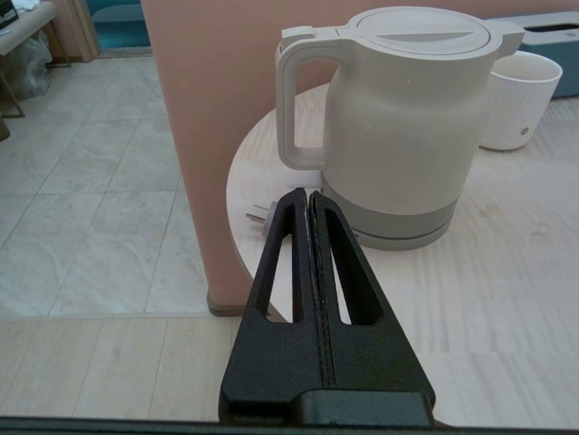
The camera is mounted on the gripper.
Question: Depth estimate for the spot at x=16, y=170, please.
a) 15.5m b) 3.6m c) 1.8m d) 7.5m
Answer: c) 1.8m

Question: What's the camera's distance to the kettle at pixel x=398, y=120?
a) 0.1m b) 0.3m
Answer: b) 0.3m

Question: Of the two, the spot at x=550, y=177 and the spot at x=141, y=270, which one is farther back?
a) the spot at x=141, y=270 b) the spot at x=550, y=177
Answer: a) the spot at x=141, y=270

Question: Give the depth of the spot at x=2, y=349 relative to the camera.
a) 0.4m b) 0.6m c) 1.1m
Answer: c) 1.1m

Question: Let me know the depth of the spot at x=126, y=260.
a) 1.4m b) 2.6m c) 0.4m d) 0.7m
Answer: a) 1.4m

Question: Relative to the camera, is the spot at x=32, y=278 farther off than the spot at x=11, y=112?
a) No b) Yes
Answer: a) No

